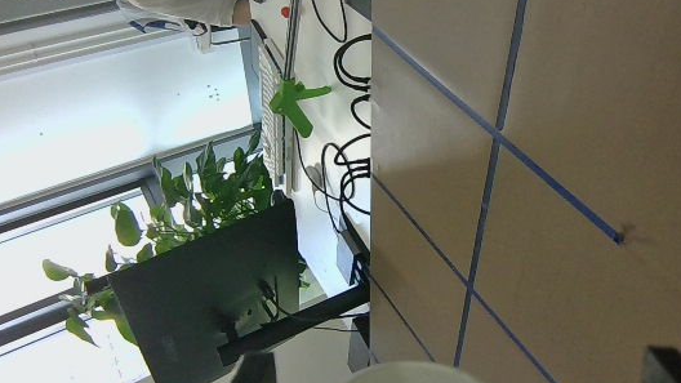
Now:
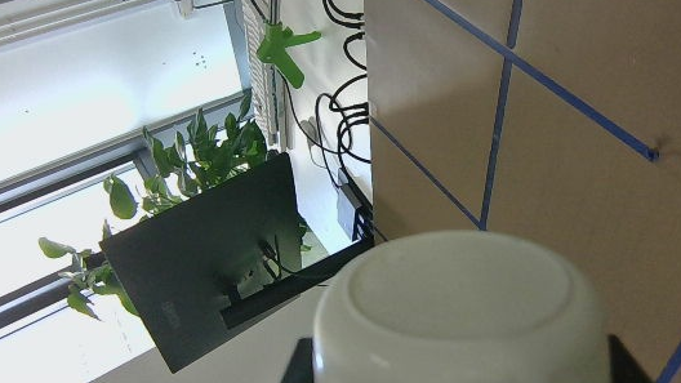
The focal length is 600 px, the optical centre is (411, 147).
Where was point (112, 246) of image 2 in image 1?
[119, 279]
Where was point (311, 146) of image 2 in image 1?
[315, 191]
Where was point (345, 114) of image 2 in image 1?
[349, 167]
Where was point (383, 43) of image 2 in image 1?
[387, 109]
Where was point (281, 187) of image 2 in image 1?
[284, 232]
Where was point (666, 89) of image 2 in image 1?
[630, 183]
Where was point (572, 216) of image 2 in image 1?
[549, 285]
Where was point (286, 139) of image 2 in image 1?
[292, 181]
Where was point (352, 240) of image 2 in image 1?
[349, 284]
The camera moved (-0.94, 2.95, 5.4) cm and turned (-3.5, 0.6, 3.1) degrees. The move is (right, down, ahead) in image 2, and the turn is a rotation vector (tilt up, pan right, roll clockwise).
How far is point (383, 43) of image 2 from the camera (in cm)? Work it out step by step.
Same point in image 1: (387, 109)
Lens distortion: small
Corrected for the turn = (387, 109) rotated by (3.5, -0.6, -3.1) degrees = (378, 74)
Disparity in y = 74 − 43 = 31 px
Pixels from centre = 74 − 147 = -73 px
Depth = (focal length × move down − pixels from centre × move ahead) ÷ disparity = (600 × 2.95 − (-73) × 5.4) ÷ 31 = (1770 − (-394.2)) ÷ 31 = 2164.2 ÷ 31 = 69.8 cm
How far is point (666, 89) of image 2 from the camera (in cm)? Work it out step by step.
Same point in image 1: (630, 183)
Lens distortion: small
Corrected for the turn = (630, 183) rotated by (3.5, -0.6, -3.1) degrees = (623, 135)
Disparity in y = 135 − 89 = 46 px
Pixels from centre = 135 − 147 = -12 px
Depth = (focal length × move down − pixels from centre × move ahead) ÷ disparity = (600 × 2.95 − (-12) × 5.4) ÷ 46 = (1770 − (-64.8)) ÷ 46 = 1834.8 ÷ 46 = 39.9 cm
